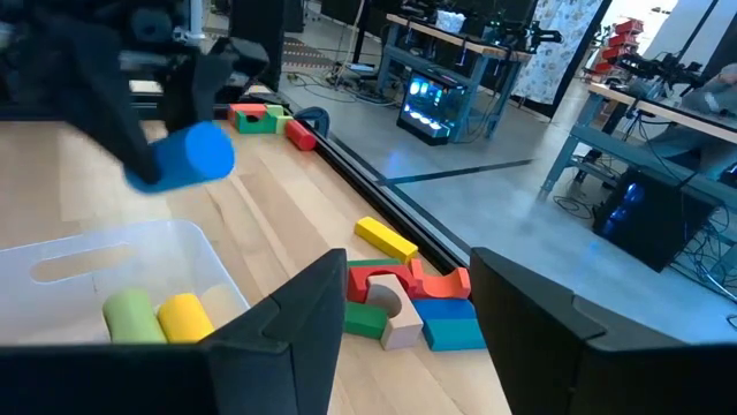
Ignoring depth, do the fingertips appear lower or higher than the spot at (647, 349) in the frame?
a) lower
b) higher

b)

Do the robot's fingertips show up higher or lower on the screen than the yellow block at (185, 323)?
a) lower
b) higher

b)

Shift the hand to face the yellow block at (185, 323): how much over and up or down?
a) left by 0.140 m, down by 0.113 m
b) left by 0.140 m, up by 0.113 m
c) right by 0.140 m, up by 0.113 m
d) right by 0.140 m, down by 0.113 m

a)

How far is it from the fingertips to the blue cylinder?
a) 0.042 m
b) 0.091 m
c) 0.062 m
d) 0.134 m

d)

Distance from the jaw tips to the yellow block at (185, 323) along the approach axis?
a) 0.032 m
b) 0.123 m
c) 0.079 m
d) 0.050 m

b)

